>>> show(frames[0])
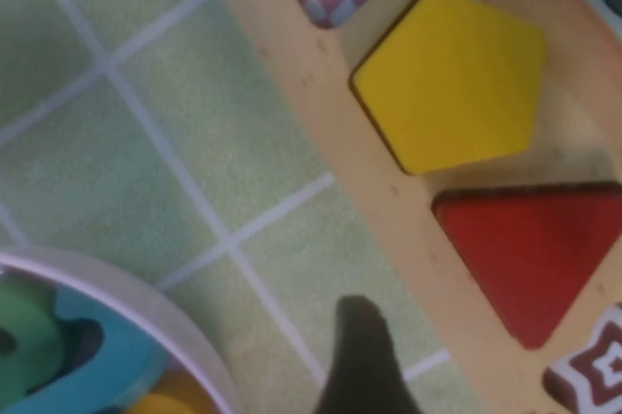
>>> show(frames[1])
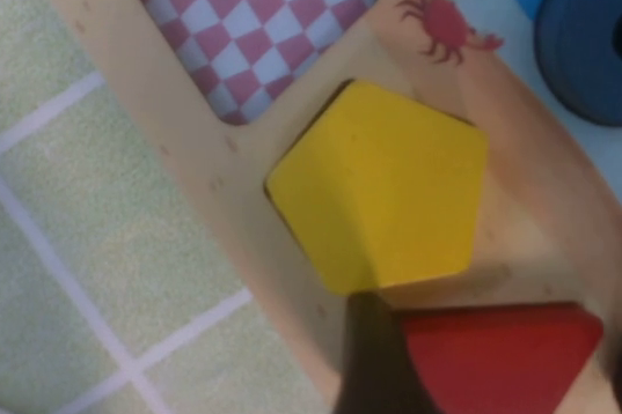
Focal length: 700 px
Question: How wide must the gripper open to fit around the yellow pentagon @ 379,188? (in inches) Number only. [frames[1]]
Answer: 1.4

